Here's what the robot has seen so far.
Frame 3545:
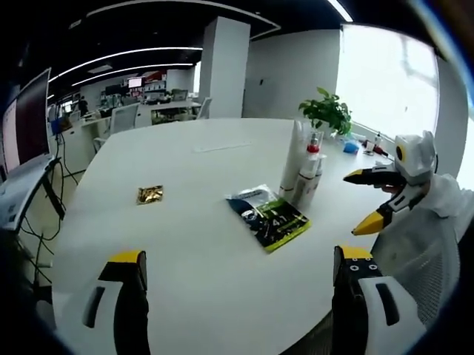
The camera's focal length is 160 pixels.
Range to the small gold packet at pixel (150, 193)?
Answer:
32.0 centimeters.
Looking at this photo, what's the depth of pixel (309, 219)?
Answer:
30.1 centimeters.
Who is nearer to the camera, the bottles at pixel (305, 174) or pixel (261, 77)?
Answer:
The bottles at pixel (305, 174).
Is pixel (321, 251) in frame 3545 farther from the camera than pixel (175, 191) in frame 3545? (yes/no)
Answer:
No.
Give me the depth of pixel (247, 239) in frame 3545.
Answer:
25.3 centimeters.
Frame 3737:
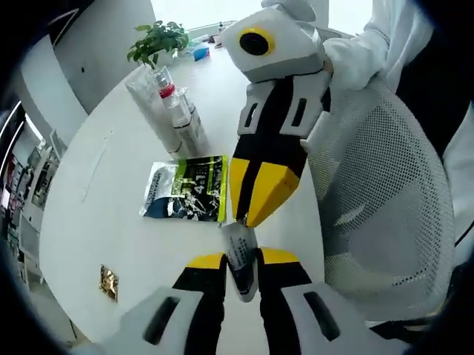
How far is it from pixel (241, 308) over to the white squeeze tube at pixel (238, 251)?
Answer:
14.2 centimeters.
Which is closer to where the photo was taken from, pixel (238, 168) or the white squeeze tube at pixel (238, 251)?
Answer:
The white squeeze tube at pixel (238, 251).
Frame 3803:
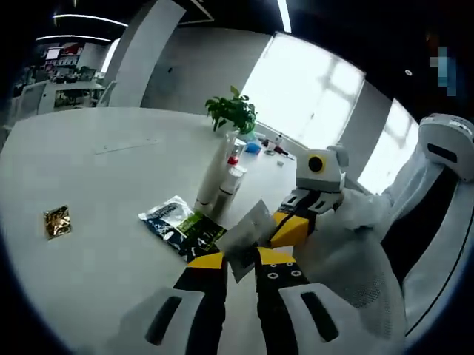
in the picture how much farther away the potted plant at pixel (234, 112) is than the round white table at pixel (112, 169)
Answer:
67.1 centimeters.
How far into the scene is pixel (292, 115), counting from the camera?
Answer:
230.4 centimeters.
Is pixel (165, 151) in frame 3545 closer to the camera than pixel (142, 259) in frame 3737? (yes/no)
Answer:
No.
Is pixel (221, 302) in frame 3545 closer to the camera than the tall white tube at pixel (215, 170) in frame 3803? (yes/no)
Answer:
Yes.
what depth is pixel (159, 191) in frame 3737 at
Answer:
25.5 centimeters.
